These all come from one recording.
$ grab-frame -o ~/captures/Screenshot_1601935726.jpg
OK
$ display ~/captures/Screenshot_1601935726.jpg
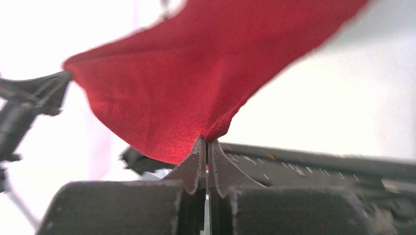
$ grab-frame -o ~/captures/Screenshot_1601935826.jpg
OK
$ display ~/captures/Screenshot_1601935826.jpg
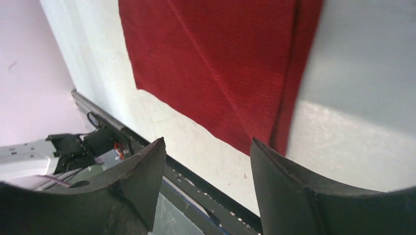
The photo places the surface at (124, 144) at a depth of 20.2 in.
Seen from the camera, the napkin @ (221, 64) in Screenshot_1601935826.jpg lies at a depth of 7.7 in.
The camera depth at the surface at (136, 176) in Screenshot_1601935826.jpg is 3.5 in.
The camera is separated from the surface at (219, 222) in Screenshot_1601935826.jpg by 13.5 in.
